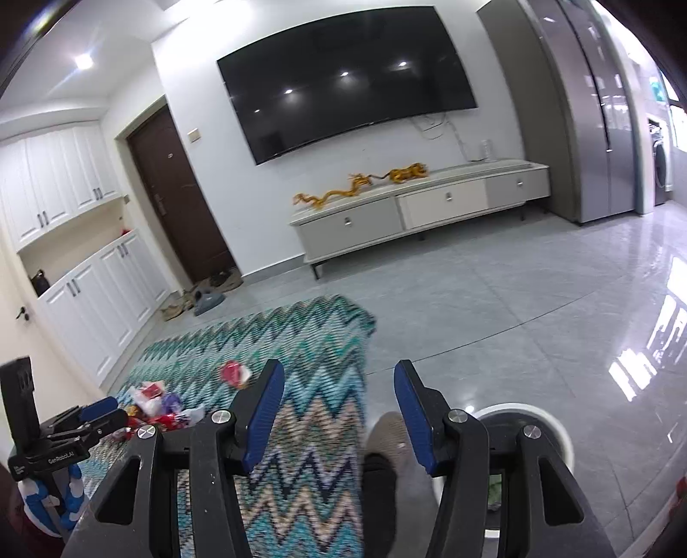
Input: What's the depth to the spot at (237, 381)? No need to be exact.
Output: ~0.3 m.
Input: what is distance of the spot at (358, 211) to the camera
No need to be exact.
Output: ~1.5 m.
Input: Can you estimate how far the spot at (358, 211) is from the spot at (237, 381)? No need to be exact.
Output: ~1.3 m.
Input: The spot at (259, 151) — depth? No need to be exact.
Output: ~1.5 m.
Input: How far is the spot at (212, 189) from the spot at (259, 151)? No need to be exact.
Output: ~0.5 m.
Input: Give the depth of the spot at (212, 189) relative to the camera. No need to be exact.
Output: ~1.6 m.
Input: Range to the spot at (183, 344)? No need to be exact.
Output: ~0.5 m.
